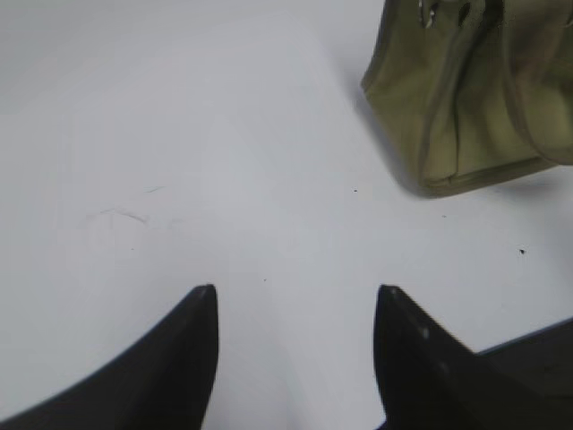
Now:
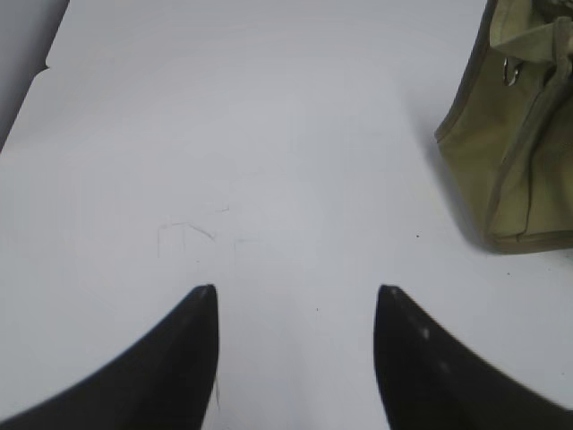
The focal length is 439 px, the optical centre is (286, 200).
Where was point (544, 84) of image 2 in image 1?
[460, 24]
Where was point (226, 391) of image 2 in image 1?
hidden
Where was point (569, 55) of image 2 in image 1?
out of view
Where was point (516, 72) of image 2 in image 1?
[431, 12]
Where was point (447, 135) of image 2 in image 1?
[372, 84]
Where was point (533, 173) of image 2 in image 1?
[457, 115]
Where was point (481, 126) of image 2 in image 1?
[404, 72]
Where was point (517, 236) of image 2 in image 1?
[448, 179]
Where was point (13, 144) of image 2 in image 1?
out of view
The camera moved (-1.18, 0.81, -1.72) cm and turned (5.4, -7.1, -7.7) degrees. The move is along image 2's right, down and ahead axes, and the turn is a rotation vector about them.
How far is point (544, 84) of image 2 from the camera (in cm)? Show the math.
Match in image 1: (460, 24)
Lens distortion: small
Without the rotation = (460, 24) rotated by (-5.4, 7.1, 7.7) degrees = (540, 90)
Disparity in y = 90 - 84 = 6 px, too small to triangulate
Depth by eye: about 29.8 cm
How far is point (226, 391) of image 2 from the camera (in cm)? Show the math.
Match in image 1: hidden, so can't triangulate
Depth by eye: about 33.9 cm
